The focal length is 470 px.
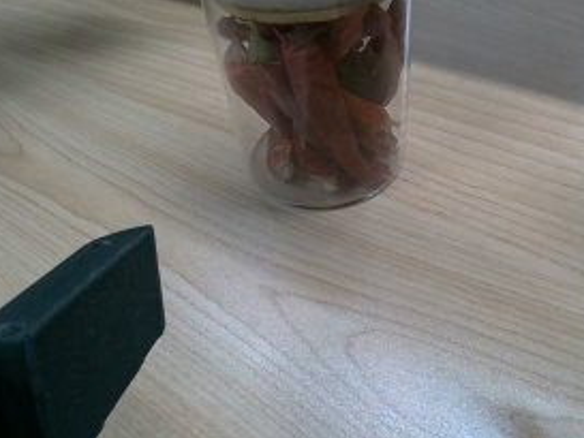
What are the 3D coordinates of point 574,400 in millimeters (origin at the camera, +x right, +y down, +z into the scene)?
(78, 50, 121)

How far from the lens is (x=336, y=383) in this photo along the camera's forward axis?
134mm

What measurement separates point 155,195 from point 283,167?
61 mm

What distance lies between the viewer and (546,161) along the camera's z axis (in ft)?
0.605

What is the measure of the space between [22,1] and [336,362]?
0.365 m

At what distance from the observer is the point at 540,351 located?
13.2 centimetres

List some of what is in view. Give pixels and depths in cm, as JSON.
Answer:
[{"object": "chili jar", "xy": [315, 80], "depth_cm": 14.4}]

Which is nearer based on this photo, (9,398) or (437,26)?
(9,398)

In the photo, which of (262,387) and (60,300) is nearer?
(60,300)

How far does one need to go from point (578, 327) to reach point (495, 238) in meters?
0.040

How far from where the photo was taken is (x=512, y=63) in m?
0.231

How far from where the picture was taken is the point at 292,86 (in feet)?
0.479

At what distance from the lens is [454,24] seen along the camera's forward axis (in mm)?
263

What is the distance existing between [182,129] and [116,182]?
4.1 cm

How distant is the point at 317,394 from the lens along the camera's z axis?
133mm

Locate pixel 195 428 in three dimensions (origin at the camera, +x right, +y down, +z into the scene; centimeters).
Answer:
(-2.6, 5.8, 13.1)

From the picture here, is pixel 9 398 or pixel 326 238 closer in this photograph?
pixel 9 398

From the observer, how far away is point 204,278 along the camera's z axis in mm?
166
